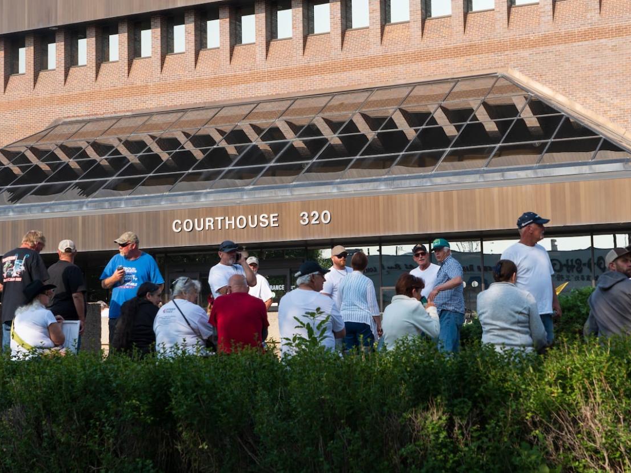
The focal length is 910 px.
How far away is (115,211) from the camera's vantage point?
22.7 m

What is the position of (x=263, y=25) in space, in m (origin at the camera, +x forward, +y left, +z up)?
(27.96, 1.59, 6.48)

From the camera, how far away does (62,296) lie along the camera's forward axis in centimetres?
974

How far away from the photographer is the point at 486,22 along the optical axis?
2548 cm

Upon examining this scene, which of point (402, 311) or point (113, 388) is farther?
point (402, 311)

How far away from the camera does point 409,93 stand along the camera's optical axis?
25.2 m

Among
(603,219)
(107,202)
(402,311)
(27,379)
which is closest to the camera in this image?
(27,379)

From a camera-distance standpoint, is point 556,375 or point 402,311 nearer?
point 556,375

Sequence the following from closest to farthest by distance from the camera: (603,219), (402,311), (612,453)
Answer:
(612,453) < (402,311) < (603,219)

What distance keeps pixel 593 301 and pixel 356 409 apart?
3.74 meters

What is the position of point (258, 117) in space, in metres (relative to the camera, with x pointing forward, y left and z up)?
(25.98, 1.63, 3.39)

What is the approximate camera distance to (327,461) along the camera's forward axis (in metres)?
5.20

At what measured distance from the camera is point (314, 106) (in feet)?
84.9

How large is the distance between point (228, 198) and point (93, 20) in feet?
37.1

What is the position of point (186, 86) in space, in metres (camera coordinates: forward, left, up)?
(28.93, 4.12, 4.78)

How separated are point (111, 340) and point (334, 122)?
16.2 metres

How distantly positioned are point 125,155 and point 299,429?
21320 mm

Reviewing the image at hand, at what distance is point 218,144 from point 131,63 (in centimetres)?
693

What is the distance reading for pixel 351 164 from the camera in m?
21.7

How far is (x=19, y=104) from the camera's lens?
1228 inches

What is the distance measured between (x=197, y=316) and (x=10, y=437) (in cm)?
280

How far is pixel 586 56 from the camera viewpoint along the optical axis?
2410 centimetres

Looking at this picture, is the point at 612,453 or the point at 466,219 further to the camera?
the point at 466,219
